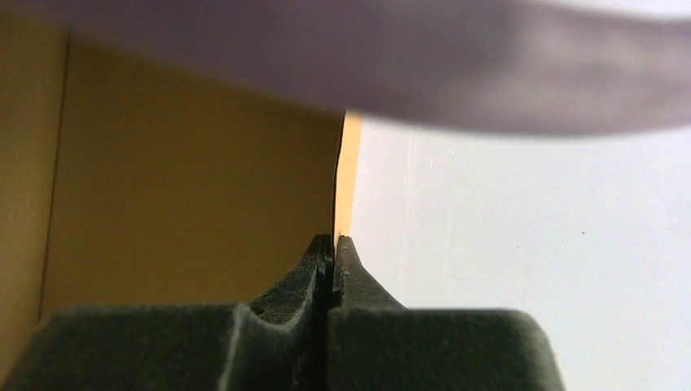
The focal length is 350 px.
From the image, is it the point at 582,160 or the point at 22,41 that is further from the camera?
the point at 582,160

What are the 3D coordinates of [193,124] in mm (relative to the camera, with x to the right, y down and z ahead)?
(-89, -42, 202)

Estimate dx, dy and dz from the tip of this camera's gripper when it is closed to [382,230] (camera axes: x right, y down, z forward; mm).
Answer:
(58, 31, 385)

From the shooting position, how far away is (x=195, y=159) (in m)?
0.201

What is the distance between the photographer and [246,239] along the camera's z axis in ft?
0.635

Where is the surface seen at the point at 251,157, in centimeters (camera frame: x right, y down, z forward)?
(-5.3, -2.2, 19.5)

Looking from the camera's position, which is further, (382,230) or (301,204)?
(382,230)

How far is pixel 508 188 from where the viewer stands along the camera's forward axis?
0.482 metres

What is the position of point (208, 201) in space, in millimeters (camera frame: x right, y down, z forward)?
(-78, 2, 198)

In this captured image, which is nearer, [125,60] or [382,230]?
[125,60]

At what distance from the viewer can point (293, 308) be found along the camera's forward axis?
74 millimetres

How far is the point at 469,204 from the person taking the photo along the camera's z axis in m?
0.497

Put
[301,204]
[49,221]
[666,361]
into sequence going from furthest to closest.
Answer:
1. [666,361]
2. [49,221]
3. [301,204]

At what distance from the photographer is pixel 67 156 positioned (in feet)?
0.679

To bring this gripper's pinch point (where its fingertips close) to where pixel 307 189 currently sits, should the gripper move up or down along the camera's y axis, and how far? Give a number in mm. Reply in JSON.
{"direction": "up", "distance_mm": 23}

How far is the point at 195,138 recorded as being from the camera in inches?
7.94

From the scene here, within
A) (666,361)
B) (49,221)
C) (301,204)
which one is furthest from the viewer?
(666,361)

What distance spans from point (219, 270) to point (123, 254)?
61 millimetres

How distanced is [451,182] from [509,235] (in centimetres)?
10.6

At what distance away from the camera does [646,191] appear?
1.444 ft

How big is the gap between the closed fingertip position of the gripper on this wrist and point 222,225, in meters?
0.080

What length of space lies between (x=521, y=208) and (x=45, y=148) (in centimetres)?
49.6

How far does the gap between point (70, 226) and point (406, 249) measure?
409 millimetres

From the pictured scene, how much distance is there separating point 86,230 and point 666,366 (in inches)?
24.52

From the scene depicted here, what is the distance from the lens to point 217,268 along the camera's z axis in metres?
0.198

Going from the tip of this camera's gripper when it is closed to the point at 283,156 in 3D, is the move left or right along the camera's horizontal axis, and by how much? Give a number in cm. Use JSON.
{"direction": "left", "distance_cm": 2.9}

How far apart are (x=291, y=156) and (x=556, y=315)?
17.57 inches
